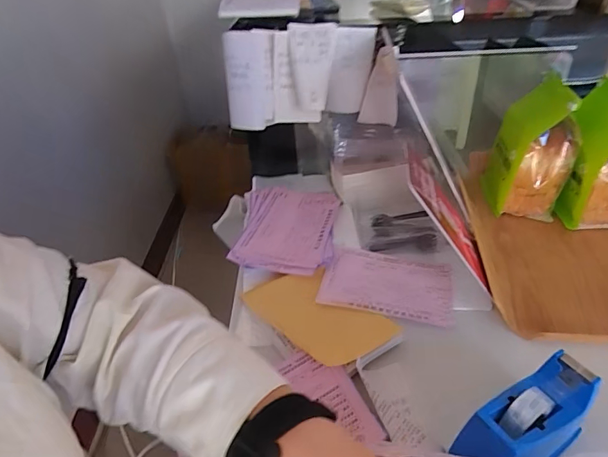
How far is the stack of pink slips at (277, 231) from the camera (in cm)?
65.5
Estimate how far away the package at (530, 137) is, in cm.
66.5
